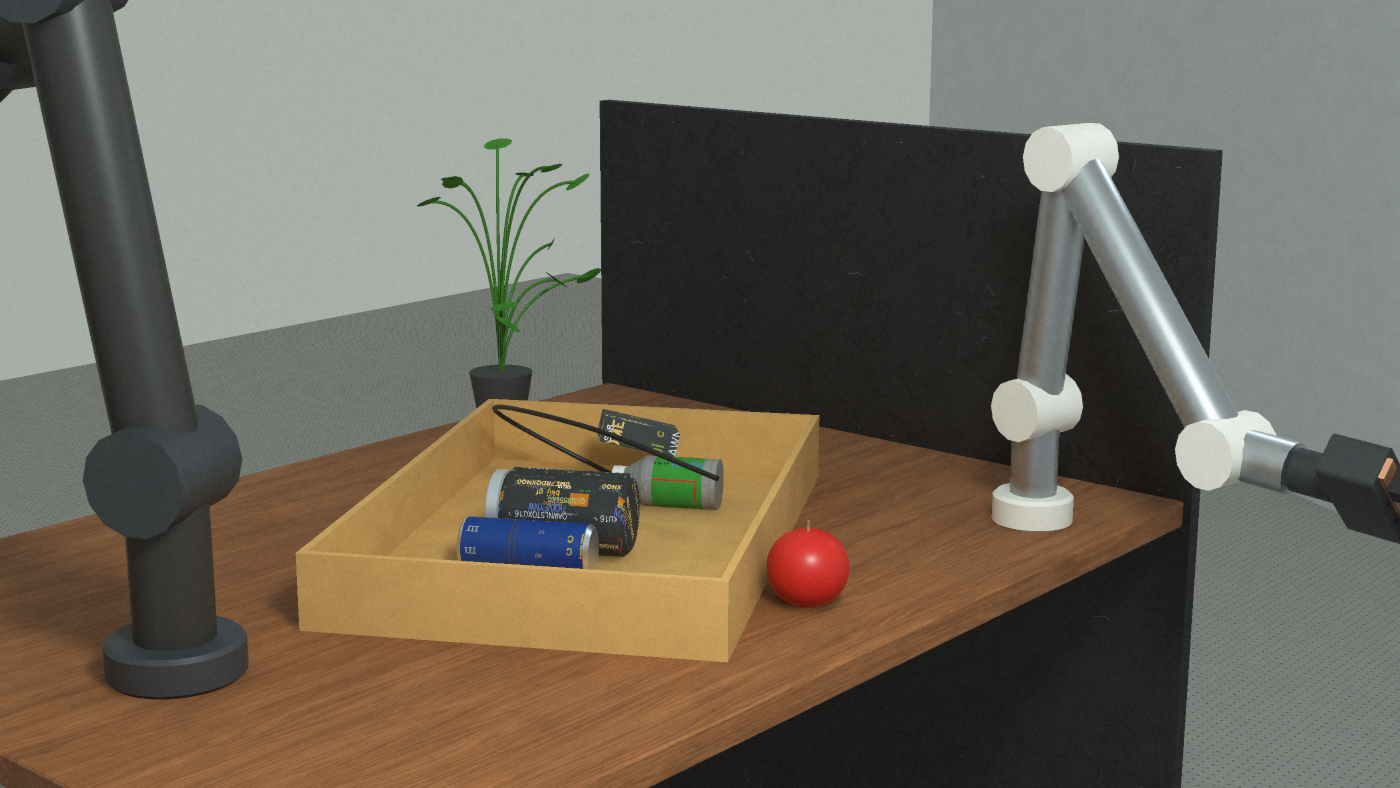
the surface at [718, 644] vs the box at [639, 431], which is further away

box at [639, 431]

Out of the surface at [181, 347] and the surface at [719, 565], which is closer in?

surface at [181, 347]

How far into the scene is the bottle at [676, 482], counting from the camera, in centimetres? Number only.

214

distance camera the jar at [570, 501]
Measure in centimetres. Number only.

196

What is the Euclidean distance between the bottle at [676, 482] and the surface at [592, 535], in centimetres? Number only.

23

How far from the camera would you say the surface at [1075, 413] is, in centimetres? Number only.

209

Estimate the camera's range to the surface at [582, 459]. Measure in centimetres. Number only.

228

